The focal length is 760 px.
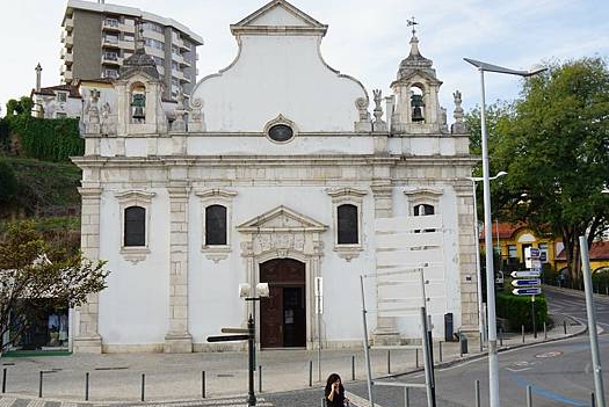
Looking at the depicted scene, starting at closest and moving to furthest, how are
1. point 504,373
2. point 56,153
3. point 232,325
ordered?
1. point 504,373
2. point 232,325
3. point 56,153

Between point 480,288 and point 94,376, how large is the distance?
14698 mm

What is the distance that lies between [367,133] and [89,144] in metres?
11.6

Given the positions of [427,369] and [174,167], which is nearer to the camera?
[427,369]

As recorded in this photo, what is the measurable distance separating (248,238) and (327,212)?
3.43 meters

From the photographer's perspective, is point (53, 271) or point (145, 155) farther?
point (145, 155)

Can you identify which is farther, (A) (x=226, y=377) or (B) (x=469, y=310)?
(B) (x=469, y=310)

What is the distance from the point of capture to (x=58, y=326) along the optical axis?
3061 centimetres

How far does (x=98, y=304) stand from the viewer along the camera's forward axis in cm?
3041

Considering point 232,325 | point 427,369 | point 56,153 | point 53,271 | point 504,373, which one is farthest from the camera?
point 56,153

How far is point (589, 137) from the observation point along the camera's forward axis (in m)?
47.7

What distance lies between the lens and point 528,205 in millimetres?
55974

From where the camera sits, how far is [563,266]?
7311cm

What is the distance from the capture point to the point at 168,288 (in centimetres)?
3056

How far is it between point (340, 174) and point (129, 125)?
359 inches

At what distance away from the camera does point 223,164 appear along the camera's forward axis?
31.3 meters

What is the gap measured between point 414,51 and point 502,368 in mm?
15552

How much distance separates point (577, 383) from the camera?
20.0 meters

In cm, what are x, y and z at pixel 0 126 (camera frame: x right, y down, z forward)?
(-2521, -635, 6299)

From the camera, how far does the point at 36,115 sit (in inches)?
2587

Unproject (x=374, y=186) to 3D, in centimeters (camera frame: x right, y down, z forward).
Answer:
(288, -72, 3138)

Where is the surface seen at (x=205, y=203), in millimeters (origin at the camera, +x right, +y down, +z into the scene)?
(-4063, 0, 31241)

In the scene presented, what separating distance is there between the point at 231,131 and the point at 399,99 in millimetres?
7435
